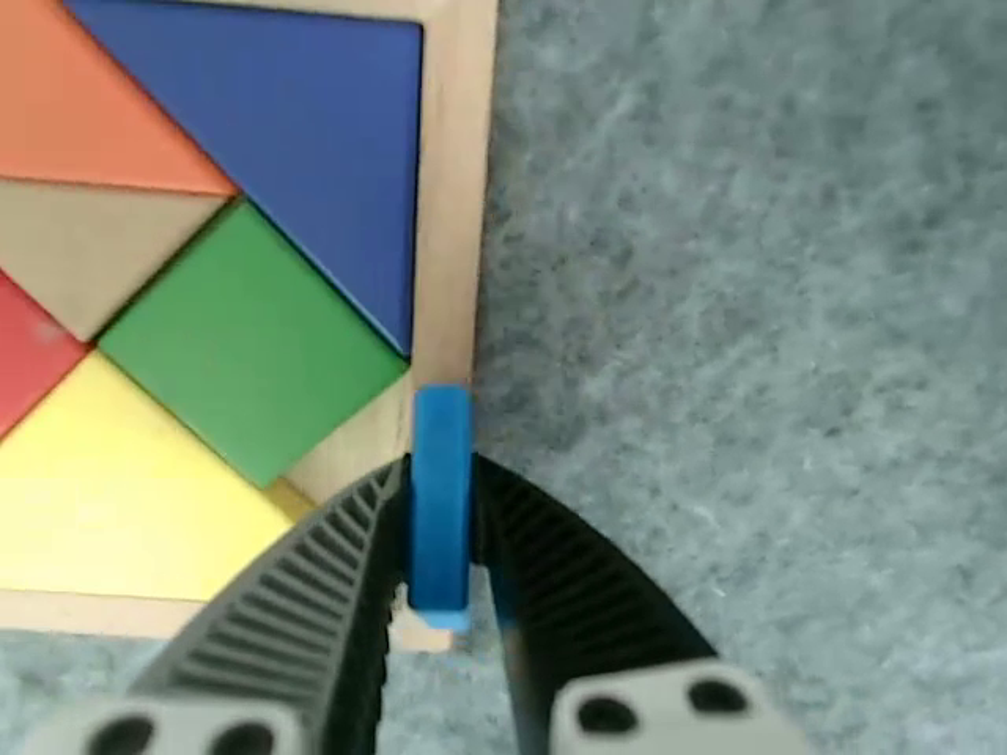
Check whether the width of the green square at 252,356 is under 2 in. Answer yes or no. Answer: yes
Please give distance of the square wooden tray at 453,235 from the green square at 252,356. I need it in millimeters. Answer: 37 mm
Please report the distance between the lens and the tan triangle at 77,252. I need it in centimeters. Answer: 10.5 cm
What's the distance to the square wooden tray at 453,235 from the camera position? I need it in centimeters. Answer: 10.6 cm
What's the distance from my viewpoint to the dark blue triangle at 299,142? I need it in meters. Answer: 0.099 m
